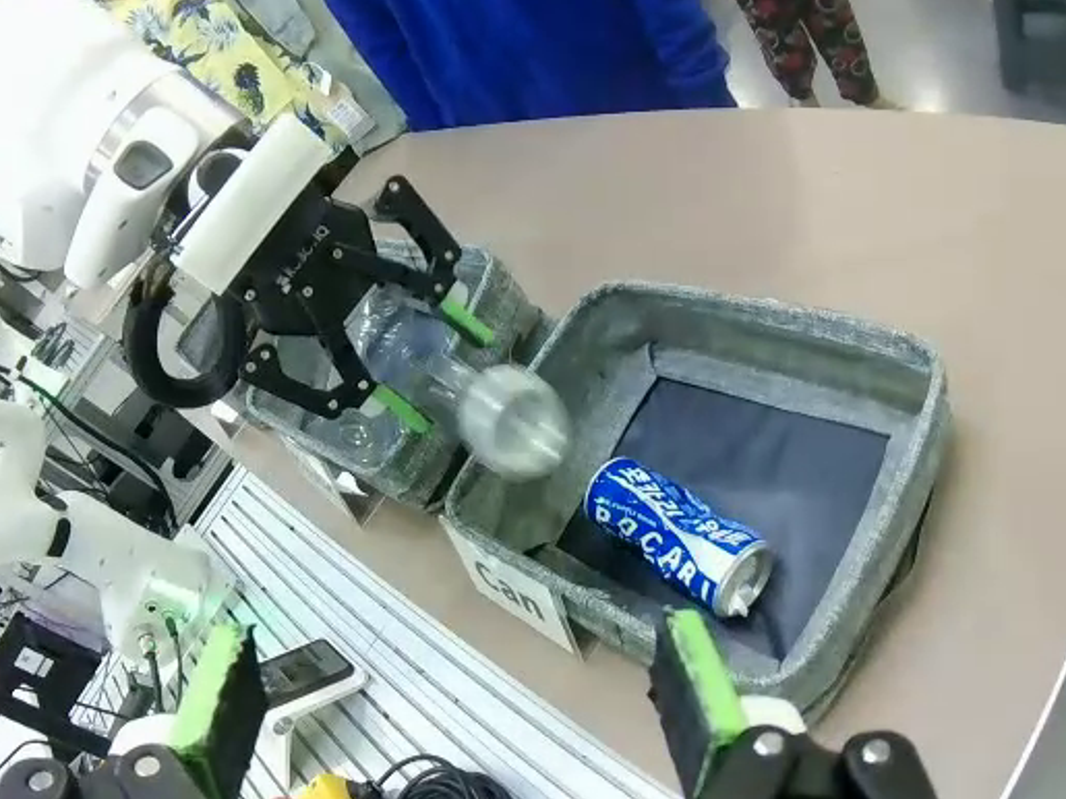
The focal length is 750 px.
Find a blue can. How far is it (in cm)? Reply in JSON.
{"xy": [717, 559], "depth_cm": 40.5}
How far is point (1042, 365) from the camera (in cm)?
37.0
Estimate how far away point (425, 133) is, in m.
1.159
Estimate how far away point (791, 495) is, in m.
0.444
